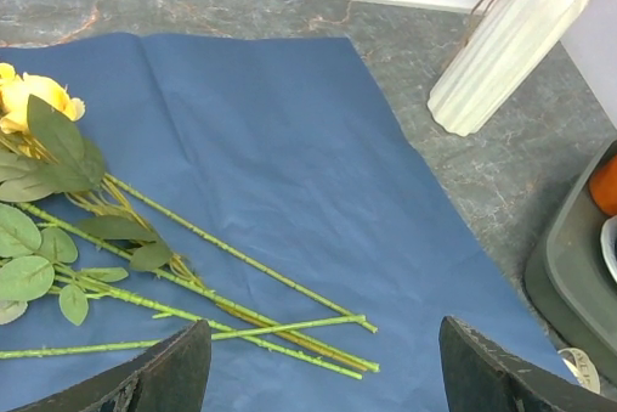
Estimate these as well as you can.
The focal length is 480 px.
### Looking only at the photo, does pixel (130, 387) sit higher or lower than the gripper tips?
lower

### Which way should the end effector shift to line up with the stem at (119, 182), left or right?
left

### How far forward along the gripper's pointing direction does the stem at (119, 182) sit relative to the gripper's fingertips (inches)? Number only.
9.6

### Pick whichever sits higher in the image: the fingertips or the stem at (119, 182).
the stem at (119, 182)

